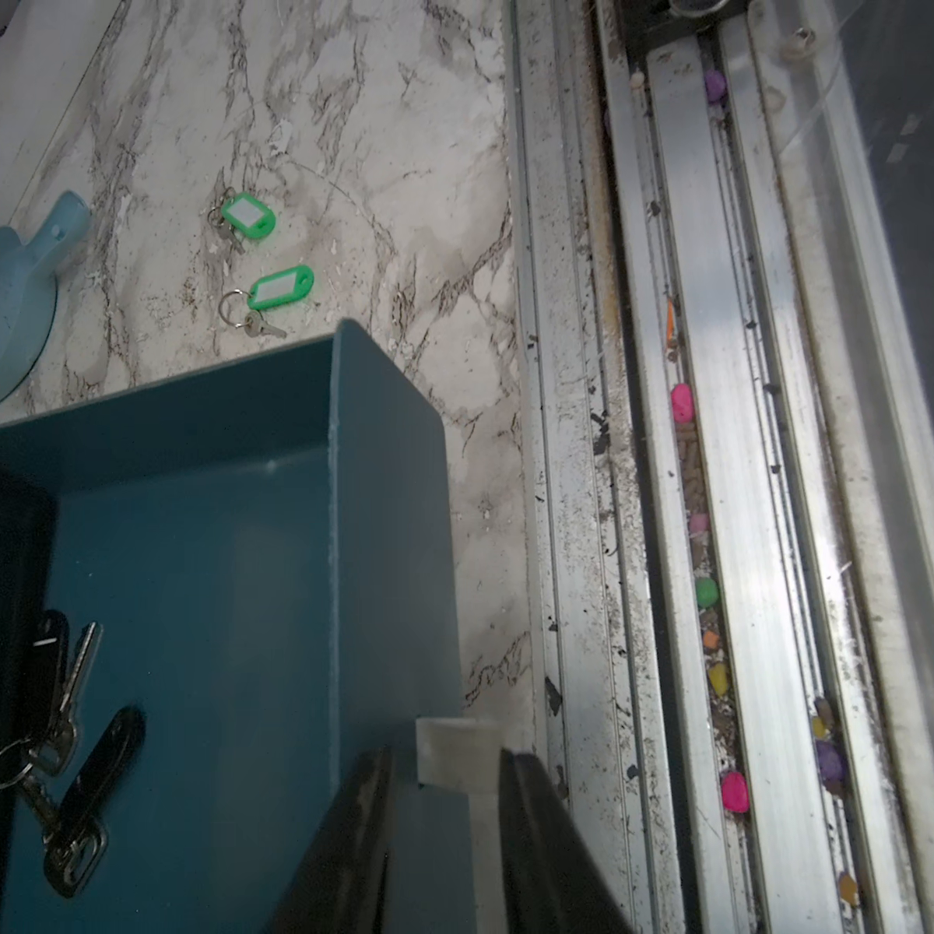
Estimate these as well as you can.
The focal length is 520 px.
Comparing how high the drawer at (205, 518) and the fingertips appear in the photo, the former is higher.
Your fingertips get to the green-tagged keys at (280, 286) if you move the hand 0.096 m to the left, 0.041 m up and 0.265 m forward.
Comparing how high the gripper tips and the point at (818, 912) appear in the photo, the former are higher.
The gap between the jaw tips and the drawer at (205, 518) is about 0.147 m.
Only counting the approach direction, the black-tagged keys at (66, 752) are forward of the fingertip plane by 0.072 m.
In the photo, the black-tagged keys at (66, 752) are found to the left of the gripper.
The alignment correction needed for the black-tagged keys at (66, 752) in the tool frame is 0.143 m to the left and 0.091 m down.
